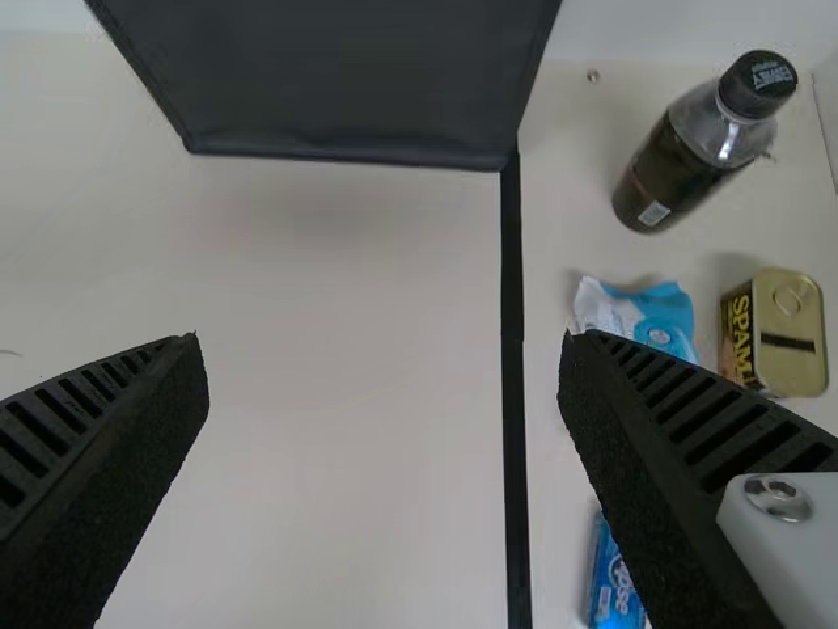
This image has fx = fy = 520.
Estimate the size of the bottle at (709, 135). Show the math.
Actual span ≈ 17.0 cm
Endpoints: (614, 209), (794, 69)
Span in the image = sqrt((794 - 614)^2 + (209 - 69)^2) = 228 px
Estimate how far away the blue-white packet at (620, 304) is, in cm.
39.1
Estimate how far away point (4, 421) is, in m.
0.078
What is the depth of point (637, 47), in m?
0.524
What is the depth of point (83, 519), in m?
0.070
